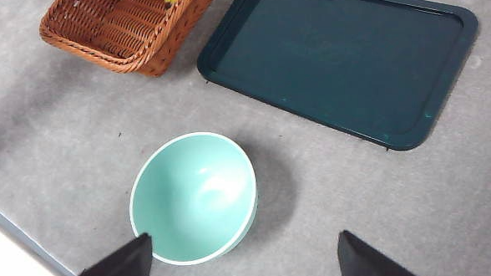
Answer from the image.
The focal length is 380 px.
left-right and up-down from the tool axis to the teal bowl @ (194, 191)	left by 53 mm, down by 108 mm
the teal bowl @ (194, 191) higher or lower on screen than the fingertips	higher
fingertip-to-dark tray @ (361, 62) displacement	right by 120 mm, up by 19 mm, forward by 292 mm
